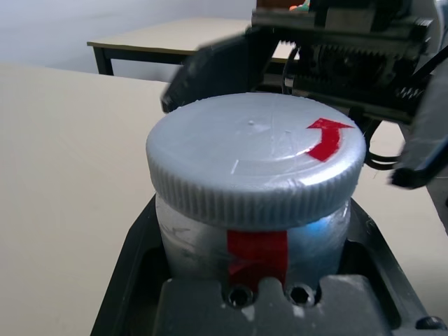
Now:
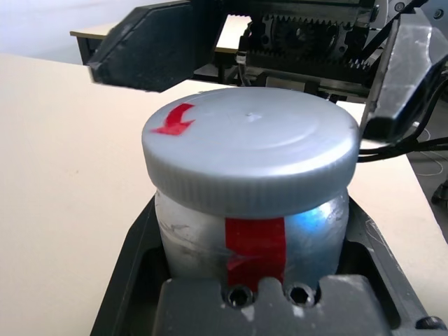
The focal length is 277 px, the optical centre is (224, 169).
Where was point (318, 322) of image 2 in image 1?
on the gripper
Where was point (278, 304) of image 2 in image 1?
on the gripper
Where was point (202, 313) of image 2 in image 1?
on the gripper
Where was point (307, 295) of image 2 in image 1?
on the gripper
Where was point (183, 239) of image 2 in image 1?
moved
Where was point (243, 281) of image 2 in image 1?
on the gripper
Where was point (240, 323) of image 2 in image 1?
on the gripper
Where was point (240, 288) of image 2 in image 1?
on the gripper
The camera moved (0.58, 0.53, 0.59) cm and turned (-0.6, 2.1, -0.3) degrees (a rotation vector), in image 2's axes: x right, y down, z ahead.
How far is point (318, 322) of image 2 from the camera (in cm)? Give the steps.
In image 1: it moves with the camera, so can't triangulate
Depth ≈ 5.9 cm
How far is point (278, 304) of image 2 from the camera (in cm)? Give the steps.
In image 1: it moves with the camera, so can't triangulate
Depth ≈ 6.4 cm
